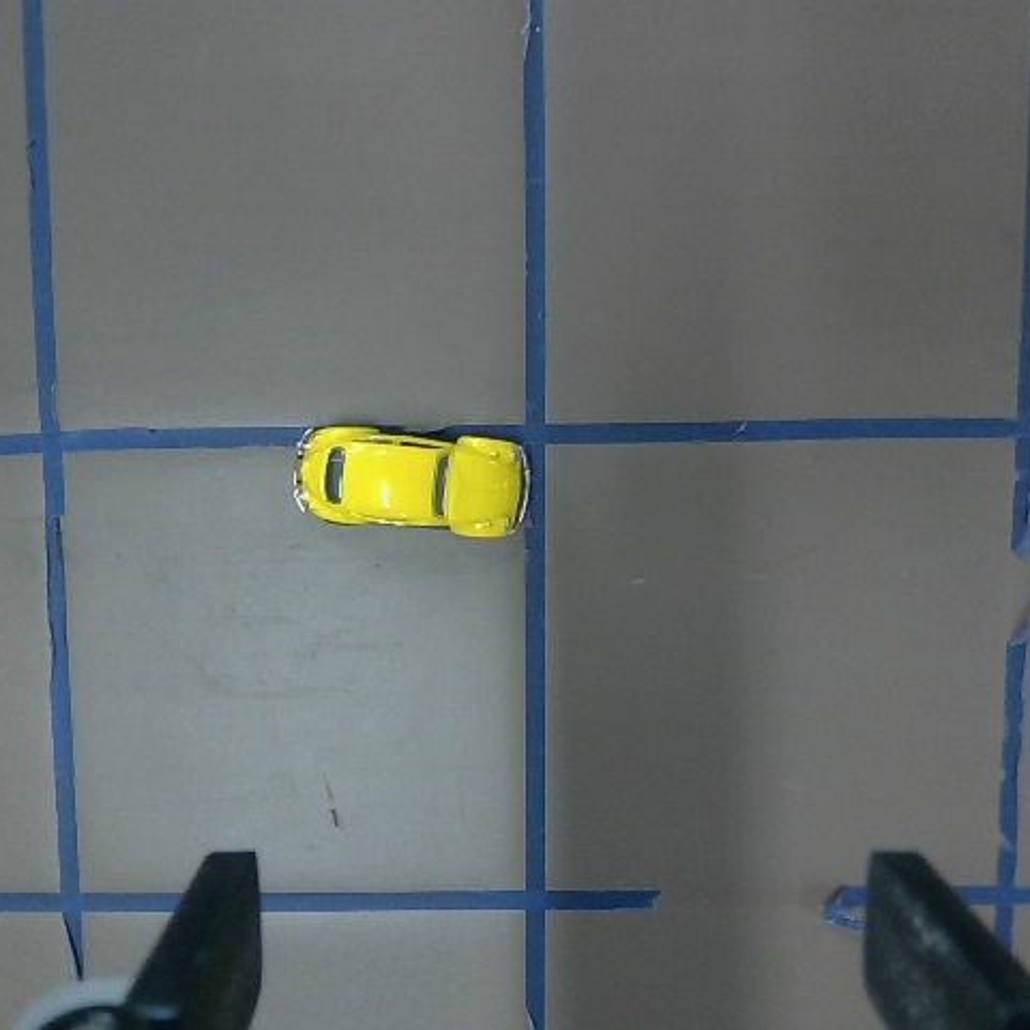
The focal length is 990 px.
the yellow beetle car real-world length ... 0.113m.
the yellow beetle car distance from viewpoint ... 0.460m.
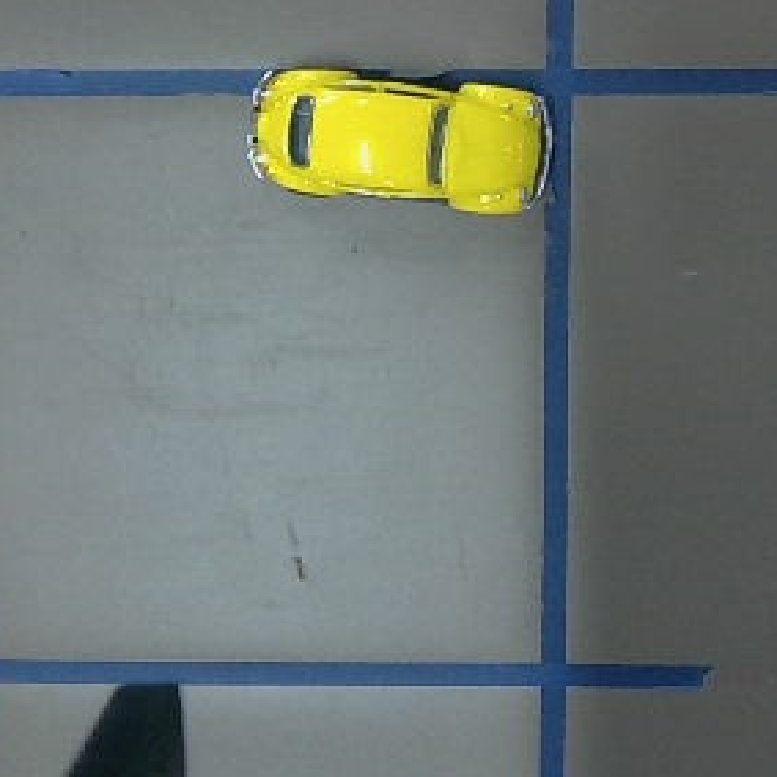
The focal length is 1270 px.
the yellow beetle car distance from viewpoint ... 0.458m.
